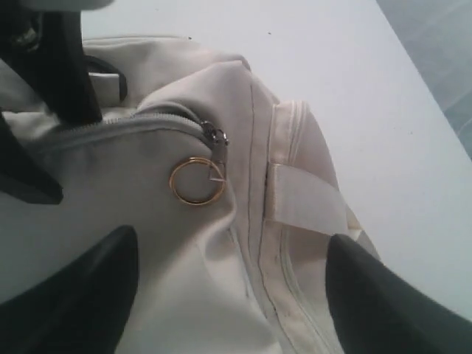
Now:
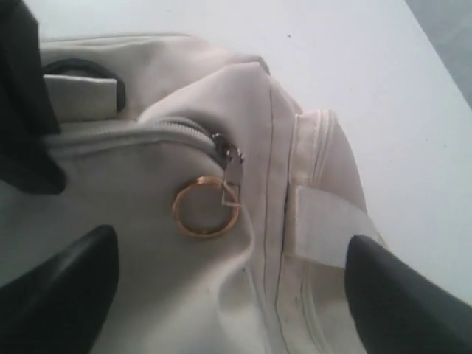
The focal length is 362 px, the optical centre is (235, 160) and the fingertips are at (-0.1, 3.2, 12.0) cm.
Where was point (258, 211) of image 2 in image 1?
[242, 184]
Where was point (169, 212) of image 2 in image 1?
[166, 186]
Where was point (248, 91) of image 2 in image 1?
[232, 85]
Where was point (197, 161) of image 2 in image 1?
[188, 144]
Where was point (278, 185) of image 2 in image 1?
[259, 163]
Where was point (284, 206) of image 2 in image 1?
[264, 181]
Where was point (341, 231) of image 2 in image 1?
[315, 202]
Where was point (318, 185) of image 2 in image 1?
[293, 164]
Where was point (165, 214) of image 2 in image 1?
[163, 187]
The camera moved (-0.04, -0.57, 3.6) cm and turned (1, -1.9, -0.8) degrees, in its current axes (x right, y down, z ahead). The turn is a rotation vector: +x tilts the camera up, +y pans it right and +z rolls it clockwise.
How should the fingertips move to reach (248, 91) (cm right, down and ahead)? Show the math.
Match in image 1: (232, 85)
Lens distortion: small
Corrected for the turn = (232, 85) rotated by (-1, 1.9, 0.8) degrees = (245, 92)
Shift in x = 245 - 248 = -3 px, too small to triangulate
Estimated depth ≈ 18.9 cm
Right of the camera = (x - centre x) × depth / focal length = (248 - 235) × 18.9 / 362 = 0.7 cm
Down from the camera = (y - centre y) × depth / focal length = (91 - 160) × 18.9 / 362 = -3.6 cm
Offset = (right, down, depth) - fingertips = (0.7, -3.6, 18.9) - (-0.1, 3.2, 12.0) = (0.8, -6.8, 6.9) cm
Would closing now pinch that exact spot? no
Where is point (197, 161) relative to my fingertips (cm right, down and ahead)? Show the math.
Match in image 1: (188, 144)
Lens distortion: small
Corrected for the turn = (188, 144) rotated by (-1, 1.9, 0.8) degrees = (200, 150)
Shift in y = 150 - 161 = -11 px
Pixels from centre = 150 - 160 = -10 px
Depth = (focal length × move down - pixels from centre × move ahead) / shift = (362 × (-0.57) - (-10) × 3.6) / (-11) = (-206.34 - (-36)) / (-11) = -170.34 / (-11) = 15.5 cm
Right of the camera = (x - centre x) × depth / focal length = (197 - 235) × 15.5 / 362 = -1.6 cm
Down from the camera = (y - centre y) × depth / focal length = (161 - 160) × 15.5 / 362 = 0.0 cm
Offset = (right, down, depth) - fingertips = (-1.6, 0.0, 15.5) - (-0.1, 3.2, 12.0) = (-1.5, -3.2, 3.5) cm
Would closing now pinch that exact spot? no
